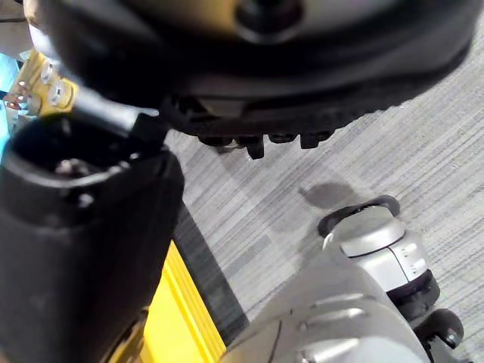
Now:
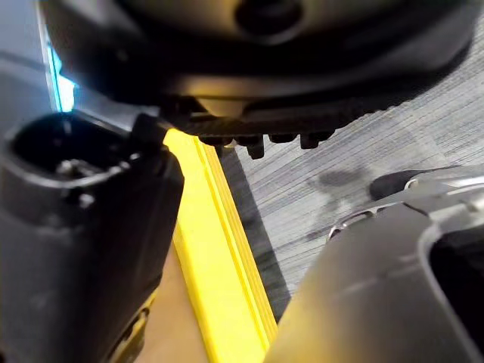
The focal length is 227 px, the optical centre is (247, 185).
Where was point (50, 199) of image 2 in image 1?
on the gripper
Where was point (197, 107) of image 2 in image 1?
on the gripper
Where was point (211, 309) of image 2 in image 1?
out of view
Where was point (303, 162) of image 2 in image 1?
[256, 216]
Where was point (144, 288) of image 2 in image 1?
on the gripper
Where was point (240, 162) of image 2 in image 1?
[199, 226]
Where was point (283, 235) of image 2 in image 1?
[254, 292]
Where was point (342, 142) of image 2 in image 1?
[283, 193]
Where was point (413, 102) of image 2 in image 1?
[329, 151]
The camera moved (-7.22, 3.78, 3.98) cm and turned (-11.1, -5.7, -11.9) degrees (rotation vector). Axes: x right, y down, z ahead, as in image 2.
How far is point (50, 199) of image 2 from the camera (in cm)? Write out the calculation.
Match in image 1: it moves with the camera, so can't triangulate
Depth: about 4.4 cm
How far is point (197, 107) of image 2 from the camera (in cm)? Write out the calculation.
Match in image 1: it moves with the camera, so can't triangulate
Depth: about 5.8 cm
